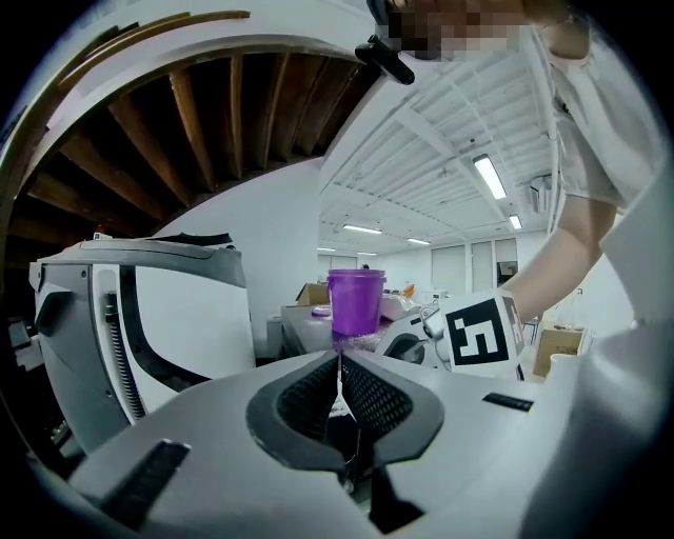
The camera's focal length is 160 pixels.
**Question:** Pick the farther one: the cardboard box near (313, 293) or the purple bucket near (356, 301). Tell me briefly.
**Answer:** My answer is the cardboard box.

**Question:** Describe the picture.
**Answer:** A fisheye view over a gripper's dark jaws shows a purple bucket in a white room, with a curved wooden staircase overhead and a person's arm on the right.

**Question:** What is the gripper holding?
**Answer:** Nothing

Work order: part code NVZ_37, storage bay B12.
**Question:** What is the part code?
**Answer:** The part code is NVZ_37.

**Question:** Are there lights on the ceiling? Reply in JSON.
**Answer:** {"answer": "yes"}

